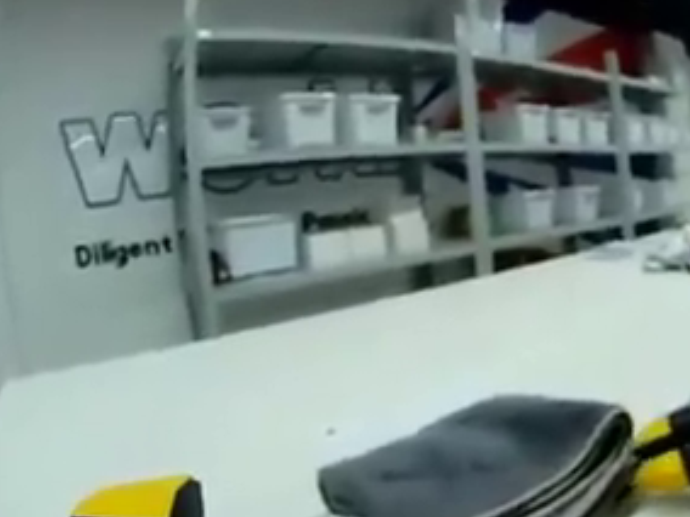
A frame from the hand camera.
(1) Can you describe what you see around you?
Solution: I'm looking across a long white surface with a folded grey cloth on it, between two yellow and black gripper tips. Behind it stand grey metal shelves holding many white bins. The wall at the back is white with black lettering, and there are patches of red and blue toward the right.
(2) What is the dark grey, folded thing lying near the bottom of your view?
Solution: A folded cloth, like a towel.
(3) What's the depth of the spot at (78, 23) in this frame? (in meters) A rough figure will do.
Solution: 2.3 m
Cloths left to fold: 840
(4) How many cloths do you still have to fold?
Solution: 840 cloths
